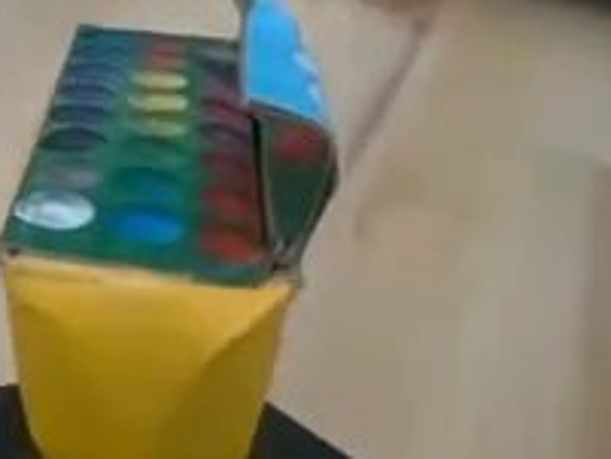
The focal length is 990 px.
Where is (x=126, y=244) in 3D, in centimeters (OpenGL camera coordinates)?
(-1.5, -0.1, -8.3)

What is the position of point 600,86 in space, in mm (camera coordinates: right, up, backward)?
(95, 48, -369)

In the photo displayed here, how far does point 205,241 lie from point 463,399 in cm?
16.1

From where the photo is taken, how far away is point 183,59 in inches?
4.78

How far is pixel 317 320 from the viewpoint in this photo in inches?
9.63

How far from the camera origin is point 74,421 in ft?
0.261

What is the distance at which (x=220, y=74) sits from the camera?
11.9 cm

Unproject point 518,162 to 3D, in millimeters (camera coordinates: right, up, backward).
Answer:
(60, 20, -320)

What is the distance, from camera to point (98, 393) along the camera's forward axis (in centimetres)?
7.9

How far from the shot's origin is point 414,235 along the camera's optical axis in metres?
0.280

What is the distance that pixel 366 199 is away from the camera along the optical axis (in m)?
0.289

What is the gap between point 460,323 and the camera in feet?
0.840

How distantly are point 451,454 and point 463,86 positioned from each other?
0.161 m

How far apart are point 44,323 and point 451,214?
0.221m

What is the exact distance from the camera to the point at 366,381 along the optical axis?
233 mm

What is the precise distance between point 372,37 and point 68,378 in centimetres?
30.1
